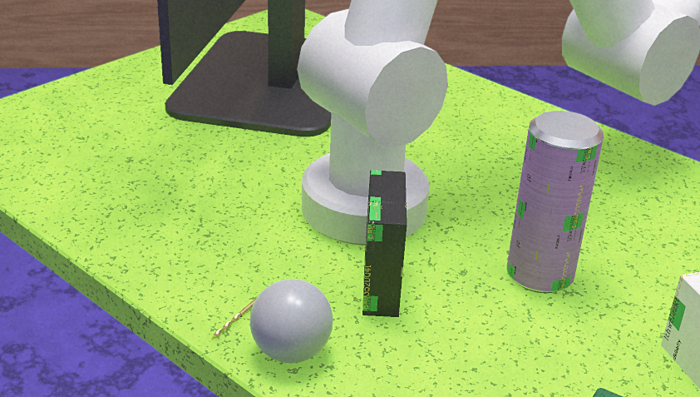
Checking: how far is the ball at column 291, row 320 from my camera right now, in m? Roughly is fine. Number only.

0.63

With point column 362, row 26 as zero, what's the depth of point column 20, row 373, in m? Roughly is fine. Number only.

1.20

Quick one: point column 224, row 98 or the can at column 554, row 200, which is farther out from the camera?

point column 224, row 98

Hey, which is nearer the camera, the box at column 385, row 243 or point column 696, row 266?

box at column 385, row 243

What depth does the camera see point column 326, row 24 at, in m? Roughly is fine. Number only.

0.75

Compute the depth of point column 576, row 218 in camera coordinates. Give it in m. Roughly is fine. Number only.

0.70

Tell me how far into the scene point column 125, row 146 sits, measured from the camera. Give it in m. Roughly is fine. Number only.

0.90

